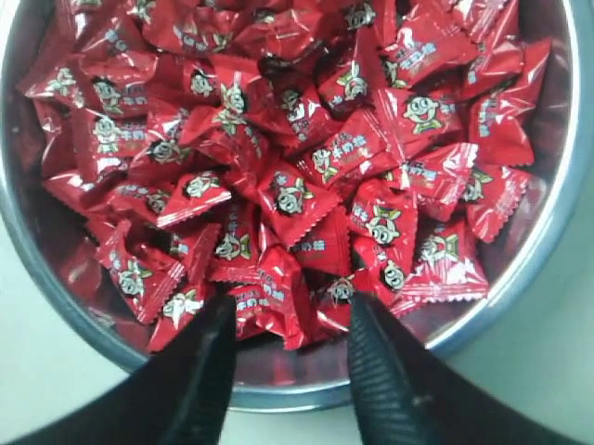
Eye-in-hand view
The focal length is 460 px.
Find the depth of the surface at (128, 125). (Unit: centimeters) 19.0 cm
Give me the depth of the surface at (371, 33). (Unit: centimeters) 18.0 cm
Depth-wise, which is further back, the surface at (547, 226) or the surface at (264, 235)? the surface at (264, 235)
